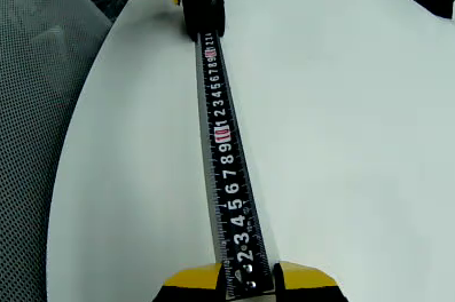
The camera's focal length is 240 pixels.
the tape measure broader than 0.04 meters
Yes or no?
Answer: no
